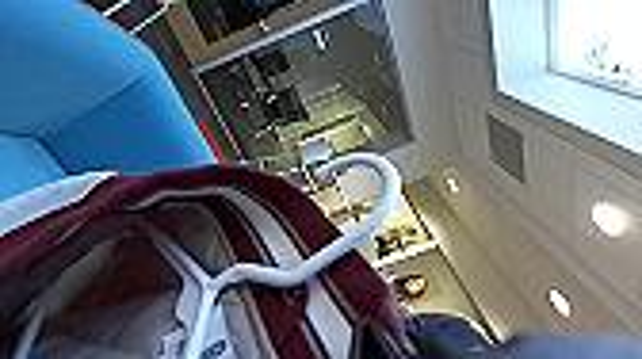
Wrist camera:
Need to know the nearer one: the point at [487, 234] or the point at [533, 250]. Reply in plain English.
The point at [533, 250].
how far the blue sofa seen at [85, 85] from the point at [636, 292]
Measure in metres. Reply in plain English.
~3.06 meters
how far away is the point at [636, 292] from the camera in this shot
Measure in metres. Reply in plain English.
It's about 2.18 meters away.
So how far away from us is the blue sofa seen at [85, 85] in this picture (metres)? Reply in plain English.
Maybe 0.73 meters.
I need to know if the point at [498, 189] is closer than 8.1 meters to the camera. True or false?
True
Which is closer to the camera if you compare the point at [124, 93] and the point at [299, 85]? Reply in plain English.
The point at [124, 93], it seems.
